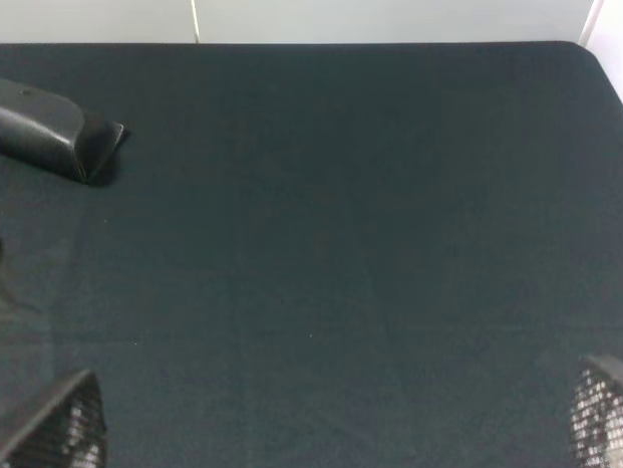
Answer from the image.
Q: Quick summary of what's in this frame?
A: A mostly bare dark cloth-covered surface with a black object at the upper left, a pale wall behind, and gripper fingertips at the bottom corners.
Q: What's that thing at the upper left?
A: A black, leather-like case
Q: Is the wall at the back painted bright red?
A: No, it's white or pale grey.
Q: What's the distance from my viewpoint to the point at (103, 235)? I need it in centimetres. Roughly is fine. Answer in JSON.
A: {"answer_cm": 45}
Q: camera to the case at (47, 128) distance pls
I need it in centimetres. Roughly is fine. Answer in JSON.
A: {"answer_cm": 46}
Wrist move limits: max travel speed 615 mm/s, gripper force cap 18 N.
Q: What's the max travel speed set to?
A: 615 mm/s
